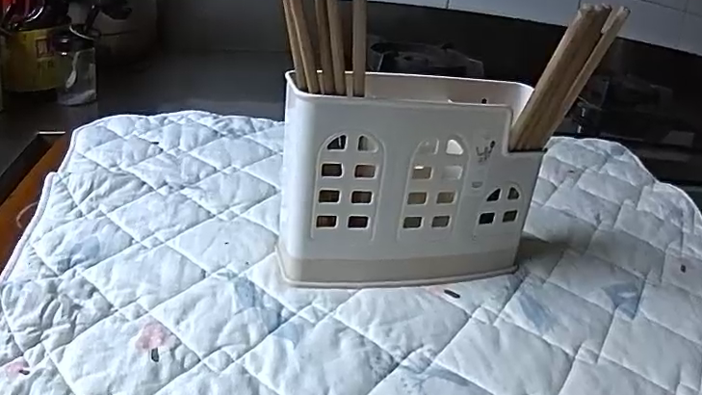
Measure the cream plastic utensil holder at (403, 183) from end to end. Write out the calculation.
Physical span ≈ 15.7 cm
Edges: (405, 284), (416, 75)
Apparent span = √((416 - 405)² + (284 - 75)²) = 209 px
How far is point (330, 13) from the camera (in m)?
0.31
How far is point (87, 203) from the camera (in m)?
0.51
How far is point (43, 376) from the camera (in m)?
0.32
